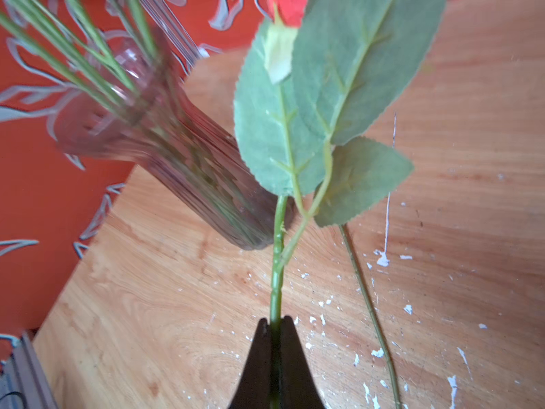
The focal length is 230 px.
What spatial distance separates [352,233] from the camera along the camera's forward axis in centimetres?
25.4

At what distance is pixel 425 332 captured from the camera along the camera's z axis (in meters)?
0.19

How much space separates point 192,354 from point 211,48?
0.67 meters

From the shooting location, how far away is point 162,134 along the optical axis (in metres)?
0.15

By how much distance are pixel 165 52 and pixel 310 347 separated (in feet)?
0.84

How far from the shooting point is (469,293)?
0.622 feet

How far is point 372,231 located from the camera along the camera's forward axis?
0.24 metres

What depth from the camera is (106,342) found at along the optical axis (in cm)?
36.8

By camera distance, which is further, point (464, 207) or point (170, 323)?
point (170, 323)

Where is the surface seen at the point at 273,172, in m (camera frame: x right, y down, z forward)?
(0.000, -0.011, 0.080)

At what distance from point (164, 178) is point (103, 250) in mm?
400

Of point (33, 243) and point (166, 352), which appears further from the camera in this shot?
point (33, 243)

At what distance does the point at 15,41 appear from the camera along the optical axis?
0.41m

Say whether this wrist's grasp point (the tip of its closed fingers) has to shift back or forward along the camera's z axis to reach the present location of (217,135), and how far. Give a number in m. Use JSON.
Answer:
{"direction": "forward", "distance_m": 0.101}

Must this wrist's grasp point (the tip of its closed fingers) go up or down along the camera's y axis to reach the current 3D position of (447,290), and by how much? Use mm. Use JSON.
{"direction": "down", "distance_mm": 22}

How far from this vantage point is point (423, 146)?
252 mm

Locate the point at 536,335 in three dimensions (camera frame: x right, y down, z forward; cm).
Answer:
(19.2, 8.9, 16.5)

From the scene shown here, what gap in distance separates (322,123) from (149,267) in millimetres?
406

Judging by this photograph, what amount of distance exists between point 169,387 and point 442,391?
0.29m

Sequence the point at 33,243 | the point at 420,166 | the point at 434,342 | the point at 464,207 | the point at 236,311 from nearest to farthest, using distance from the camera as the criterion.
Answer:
the point at 434,342 < the point at 464,207 < the point at 420,166 < the point at 236,311 < the point at 33,243

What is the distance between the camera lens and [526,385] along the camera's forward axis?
0.523ft

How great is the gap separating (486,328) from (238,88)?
24.2cm

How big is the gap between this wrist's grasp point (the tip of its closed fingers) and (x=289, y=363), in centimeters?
2.7

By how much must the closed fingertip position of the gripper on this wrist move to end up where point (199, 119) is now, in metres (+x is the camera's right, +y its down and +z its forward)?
(-0.058, -0.111, 0.084)

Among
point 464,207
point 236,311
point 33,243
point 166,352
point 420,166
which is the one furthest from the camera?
point 33,243

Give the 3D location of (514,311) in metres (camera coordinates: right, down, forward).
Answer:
(0.186, 0.076, 0.174)

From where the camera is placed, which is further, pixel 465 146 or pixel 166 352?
pixel 166 352
